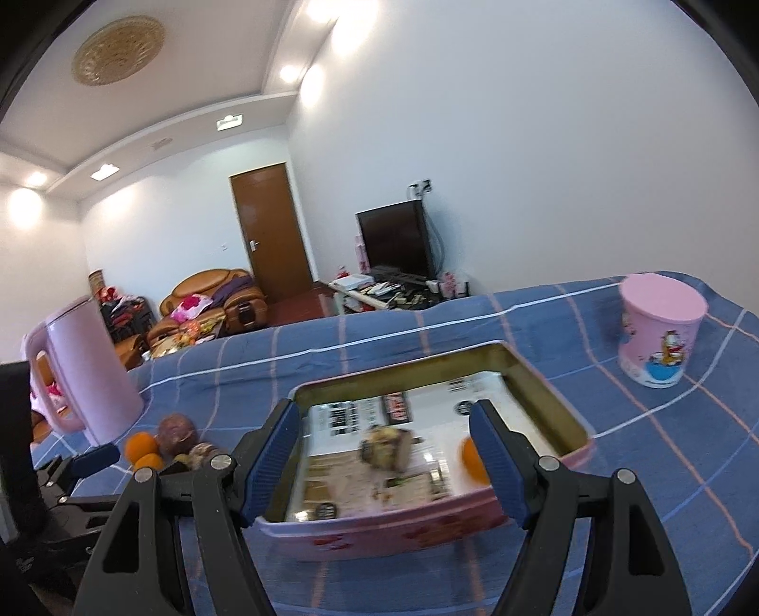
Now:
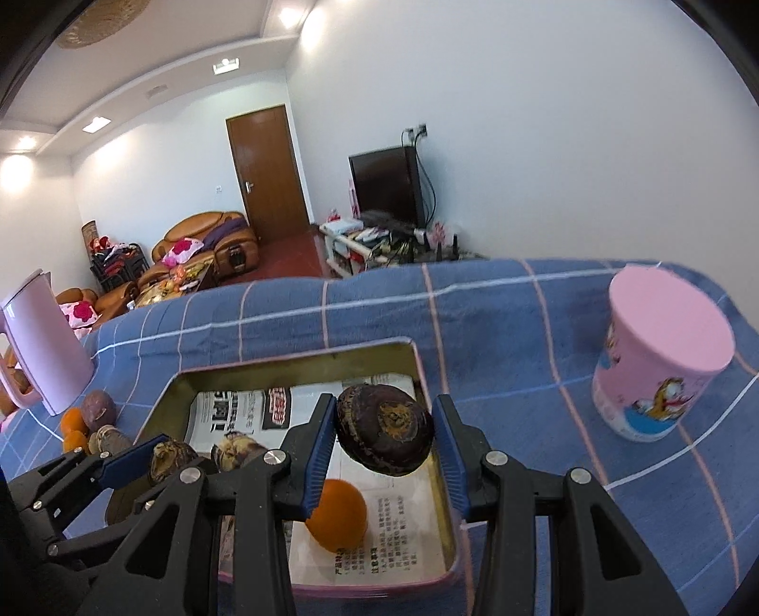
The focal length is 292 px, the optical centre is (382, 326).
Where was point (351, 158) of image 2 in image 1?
[359, 214]
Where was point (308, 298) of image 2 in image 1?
[403, 323]
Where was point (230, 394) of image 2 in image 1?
[348, 403]
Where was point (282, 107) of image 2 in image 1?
[283, 165]
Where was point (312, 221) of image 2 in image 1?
[316, 279]
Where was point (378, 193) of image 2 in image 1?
[387, 248]
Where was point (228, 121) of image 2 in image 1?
[231, 178]
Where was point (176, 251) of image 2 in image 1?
[185, 307]
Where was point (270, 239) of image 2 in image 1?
[276, 297]
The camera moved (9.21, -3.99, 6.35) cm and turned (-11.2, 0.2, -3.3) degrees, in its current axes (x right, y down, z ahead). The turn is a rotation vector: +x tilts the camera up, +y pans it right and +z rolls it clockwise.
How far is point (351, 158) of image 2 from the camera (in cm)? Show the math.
In image 1: (359, 214)
Lens distortion: too large to triangulate
Estimated depth ≈ 177.2 cm
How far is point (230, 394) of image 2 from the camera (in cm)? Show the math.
In image 1: (348, 403)
Lens distortion: too large to triangulate
Estimated depth ≈ 21.9 cm
